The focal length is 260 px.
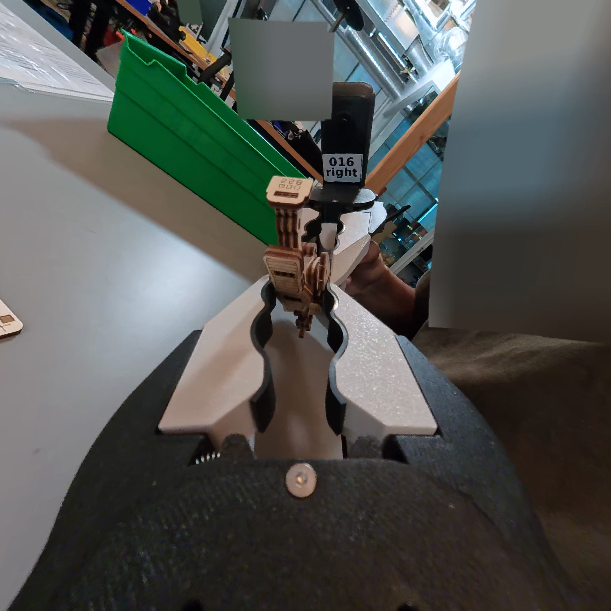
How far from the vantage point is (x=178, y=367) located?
0.079 m

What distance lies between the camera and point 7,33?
1.009ft

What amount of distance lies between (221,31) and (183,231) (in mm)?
6804

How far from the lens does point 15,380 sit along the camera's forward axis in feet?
0.365

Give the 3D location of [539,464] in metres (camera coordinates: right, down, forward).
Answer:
(0.139, 0.094, 0.152)

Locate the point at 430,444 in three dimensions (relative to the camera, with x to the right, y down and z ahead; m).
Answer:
(0.029, 0.033, 0.060)

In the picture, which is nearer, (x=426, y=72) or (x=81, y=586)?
(x=81, y=586)

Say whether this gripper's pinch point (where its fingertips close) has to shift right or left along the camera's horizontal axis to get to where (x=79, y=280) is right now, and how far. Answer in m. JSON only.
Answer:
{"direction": "left", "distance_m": 0.143}

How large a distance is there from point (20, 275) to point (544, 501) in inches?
12.38

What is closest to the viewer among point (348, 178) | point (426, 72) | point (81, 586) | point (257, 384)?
point (81, 586)

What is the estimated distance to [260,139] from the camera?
1.615 feet

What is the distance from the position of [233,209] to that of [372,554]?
1.326 ft

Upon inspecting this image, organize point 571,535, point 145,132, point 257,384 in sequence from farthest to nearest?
1. point 145,132
2. point 571,535
3. point 257,384

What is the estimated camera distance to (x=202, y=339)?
91 mm

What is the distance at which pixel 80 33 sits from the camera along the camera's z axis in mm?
2000

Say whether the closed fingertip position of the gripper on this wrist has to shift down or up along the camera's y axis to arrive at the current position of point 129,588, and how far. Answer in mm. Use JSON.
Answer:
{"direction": "down", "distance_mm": 57}

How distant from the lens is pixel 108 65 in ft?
7.155

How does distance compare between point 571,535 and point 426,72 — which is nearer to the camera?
point 571,535

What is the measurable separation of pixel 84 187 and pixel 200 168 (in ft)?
0.509

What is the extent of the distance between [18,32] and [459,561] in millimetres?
627

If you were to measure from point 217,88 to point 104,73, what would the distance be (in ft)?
14.922

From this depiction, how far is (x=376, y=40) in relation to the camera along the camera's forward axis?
4.194 metres

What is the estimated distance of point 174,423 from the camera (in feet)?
0.210

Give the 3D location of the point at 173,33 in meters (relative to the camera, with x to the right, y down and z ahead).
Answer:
(-1.305, -2.681, 2.530)

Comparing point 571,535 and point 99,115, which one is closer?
point 571,535

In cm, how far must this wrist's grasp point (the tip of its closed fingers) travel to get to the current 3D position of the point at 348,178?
16.9

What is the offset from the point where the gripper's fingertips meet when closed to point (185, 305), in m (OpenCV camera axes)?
(-0.098, 0.014, 0.056)
